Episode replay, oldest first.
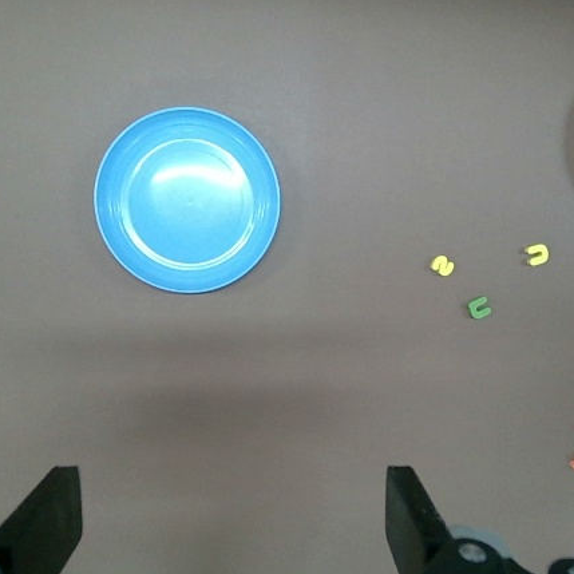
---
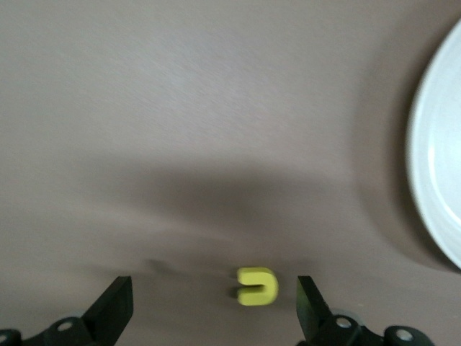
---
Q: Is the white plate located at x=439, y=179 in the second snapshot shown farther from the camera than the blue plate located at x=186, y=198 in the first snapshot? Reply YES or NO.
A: NO
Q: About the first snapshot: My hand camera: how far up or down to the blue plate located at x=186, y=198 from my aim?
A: 11.7 cm up
